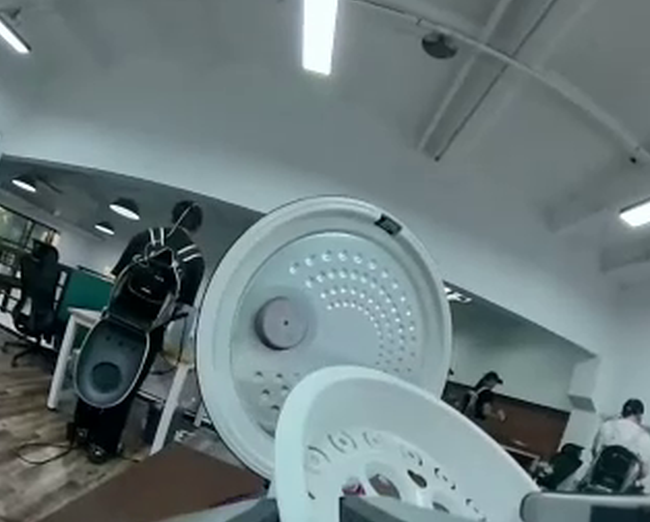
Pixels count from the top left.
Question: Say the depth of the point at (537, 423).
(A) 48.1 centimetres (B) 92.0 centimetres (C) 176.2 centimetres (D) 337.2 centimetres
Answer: D

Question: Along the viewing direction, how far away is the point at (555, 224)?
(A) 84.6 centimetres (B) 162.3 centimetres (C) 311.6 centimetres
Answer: C

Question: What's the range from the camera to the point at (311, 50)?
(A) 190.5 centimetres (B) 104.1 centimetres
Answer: A

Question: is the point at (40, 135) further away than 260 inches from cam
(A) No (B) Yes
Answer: A

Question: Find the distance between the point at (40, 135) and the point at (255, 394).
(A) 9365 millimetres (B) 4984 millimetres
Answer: B

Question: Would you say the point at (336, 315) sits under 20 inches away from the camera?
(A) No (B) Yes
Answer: B

